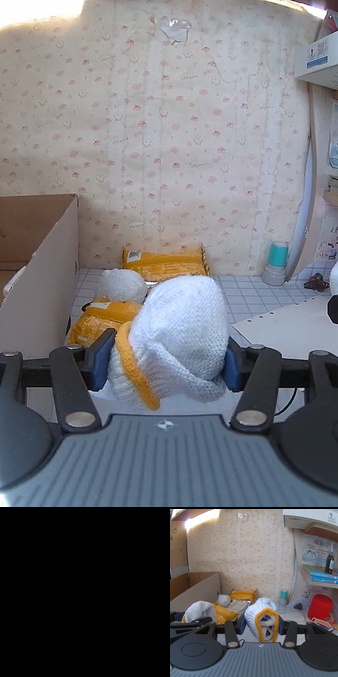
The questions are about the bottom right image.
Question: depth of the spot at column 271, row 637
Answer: ~10.6 centimeters

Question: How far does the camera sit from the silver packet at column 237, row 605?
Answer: ~33.7 centimeters

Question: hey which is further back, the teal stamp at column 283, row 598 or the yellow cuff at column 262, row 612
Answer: the teal stamp

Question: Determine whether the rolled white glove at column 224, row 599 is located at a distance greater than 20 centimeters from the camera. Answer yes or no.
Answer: yes

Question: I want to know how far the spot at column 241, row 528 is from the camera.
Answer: ~31.4 centimeters

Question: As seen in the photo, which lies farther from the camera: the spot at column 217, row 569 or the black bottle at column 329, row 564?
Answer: the spot at column 217, row 569

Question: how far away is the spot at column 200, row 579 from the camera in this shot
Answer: ~44.0 centimeters

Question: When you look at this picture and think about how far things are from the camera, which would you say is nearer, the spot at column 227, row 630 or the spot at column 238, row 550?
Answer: the spot at column 227, row 630

